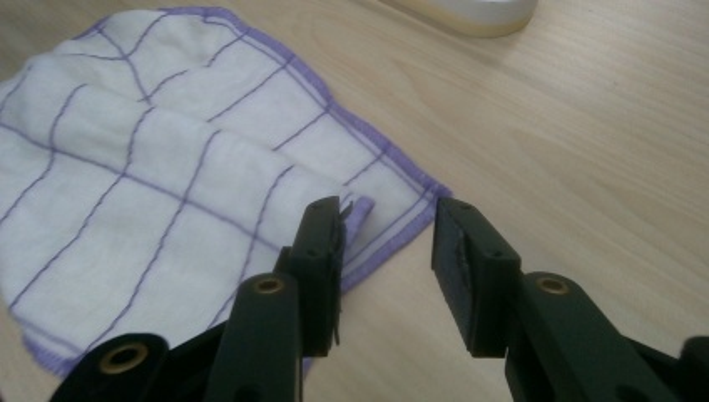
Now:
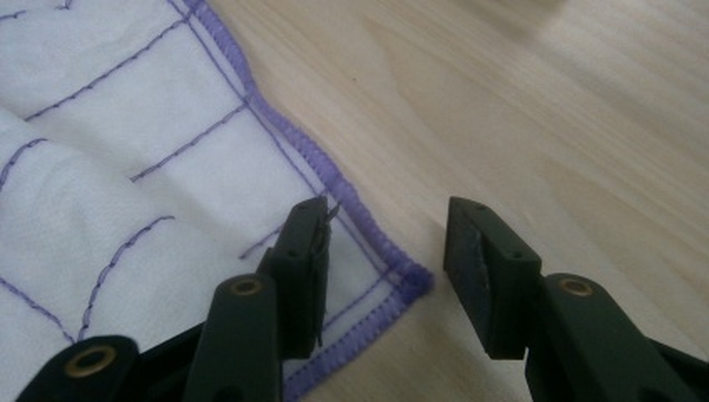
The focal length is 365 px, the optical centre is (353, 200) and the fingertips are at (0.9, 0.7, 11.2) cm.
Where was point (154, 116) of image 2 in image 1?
[271, 121]
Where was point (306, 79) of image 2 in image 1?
[362, 95]
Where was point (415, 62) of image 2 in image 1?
[428, 82]
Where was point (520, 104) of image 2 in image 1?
[495, 100]
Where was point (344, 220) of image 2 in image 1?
[394, 167]
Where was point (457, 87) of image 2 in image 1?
[455, 93]
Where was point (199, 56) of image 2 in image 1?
[295, 86]
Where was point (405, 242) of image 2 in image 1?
[434, 173]
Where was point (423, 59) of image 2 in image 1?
[432, 79]
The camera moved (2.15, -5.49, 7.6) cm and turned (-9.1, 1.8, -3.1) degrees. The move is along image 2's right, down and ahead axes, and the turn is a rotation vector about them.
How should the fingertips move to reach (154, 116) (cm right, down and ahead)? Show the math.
Match in image 1: (271, 121)
Lens distortion: small
Without the rotation = (271, 121) rotated by (9.1, -1.8, 3.1) degrees = (261, 52)
Disparity in x = 261 − 154 = 107 px
Pixels from centre = 261 − 353 = -92 px
Depth = (focal length × move right − pixels from centre × move ahead) ÷ disparity = (365 × 2.15 − (-92) × 7.6) ÷ 107 = (784.75 − (-699.2)) ÷ 107 = 1483.95 ÷ 107 = 13.9 cm
Right of the camera = (x − centre x) × depth ÷ focal length = (154 − 353) × 13.9 ÷ 365 = -7.6 cm
Down from the camera = (y − centre y) × depth ÷ focal length = (116 − 200) × 13.9 ÷ 365 = -3.2 cm
From the fingertips = (right, down, depth) − fingertips = (-7.6, -3.2, 13.9) − (0.9, 0.7, 11.2) = (-8.5, -3.9, 2.7) cm
Would closing now pinch that exact spot? no
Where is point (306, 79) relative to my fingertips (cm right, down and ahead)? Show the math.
Match in image 1: (362, 95)
Lens distortion: small
Without the rotation = (362, 95) rotated by (9.1, -1.8, 3.1) degrees = (358, 29)
Disparity in x = 358 − 306 = 52 px
Pixels from centre = 358 − 353 = 5 px
Depth = (focal length × move right − pixels from centre × move ahead) ÷ disparity = (365 × 2.15 − 5 × 7.6) ÷ 52 = (784.75 − 38) ÷ 52 = 746.75 ÷ 52 = 14.4 cm
Right of the camera = (x − centre x) × depth ÷ focal length = (306 − 353) × 14.4 ÷ 365 = -1.9 cm
Down from the camera = (y − centre y) × depth ÷ focal length = (79 − 200) × 14.4 ÷ 365 = -4.8 cm
From the fingertips = (right, down, depth) − fingertips = (-1.9, -4.8, 14.4) − (0.9, 0.7, 11.2) = (-2.8, -5.5, 3.2) cm
Would closing now pinch that exact spot? no
